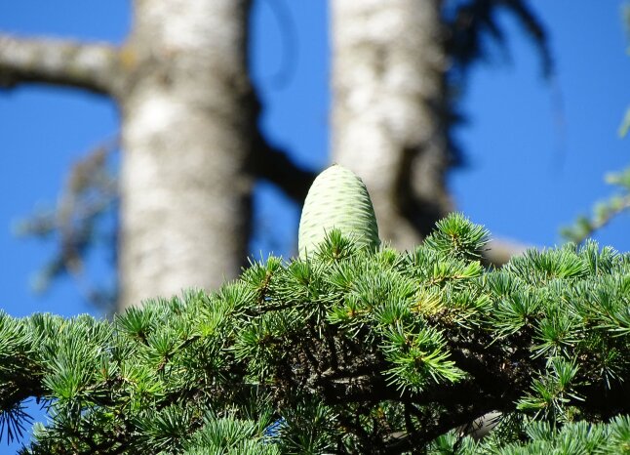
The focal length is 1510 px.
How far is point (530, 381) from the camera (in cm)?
87.6
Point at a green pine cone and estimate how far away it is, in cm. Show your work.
Pixel: (337, 211)
Opposite edges: (299, 256), (362, 181)
Size in the image = sqrt((362 - 299)**2 + (256 - 181)**2) = 98 px
Physical size ~ 6.2 cm
Distance from the camera = focal length * physical size / size in the image = 1510 * 6.2 / 98 = 95.5 cm
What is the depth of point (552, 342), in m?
0.859
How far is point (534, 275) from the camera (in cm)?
92.8
